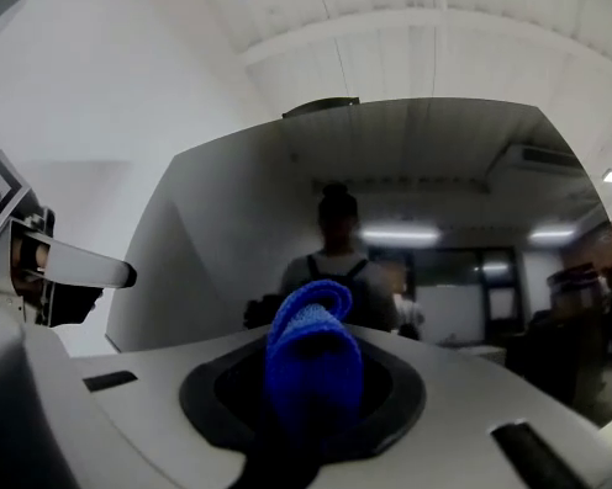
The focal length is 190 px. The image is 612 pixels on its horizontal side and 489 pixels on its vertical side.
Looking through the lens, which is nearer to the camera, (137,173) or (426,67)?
(137,173)

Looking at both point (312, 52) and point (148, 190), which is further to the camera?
point (312, 52)

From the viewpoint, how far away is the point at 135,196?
567 millimetres

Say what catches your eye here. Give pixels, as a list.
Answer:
- rolled cloth (314, 370)
- TV screen (443, 213)

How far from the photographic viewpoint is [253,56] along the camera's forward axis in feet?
2.934

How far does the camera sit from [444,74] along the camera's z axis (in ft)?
2.881

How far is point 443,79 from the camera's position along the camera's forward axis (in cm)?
91.8

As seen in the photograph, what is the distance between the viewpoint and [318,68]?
3.495ft

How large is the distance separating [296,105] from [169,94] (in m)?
1.135

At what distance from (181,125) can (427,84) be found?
1759mm

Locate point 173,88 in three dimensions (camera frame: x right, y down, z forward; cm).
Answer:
(-65.5, -74.1, 60.2)

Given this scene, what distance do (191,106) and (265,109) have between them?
0.825 m

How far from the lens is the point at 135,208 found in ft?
1.883

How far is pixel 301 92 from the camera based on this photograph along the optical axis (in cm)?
128.3

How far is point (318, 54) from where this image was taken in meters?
0.963

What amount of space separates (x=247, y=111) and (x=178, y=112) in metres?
0.625

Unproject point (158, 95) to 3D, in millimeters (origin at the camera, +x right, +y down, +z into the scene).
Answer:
(-676, -653, 549)
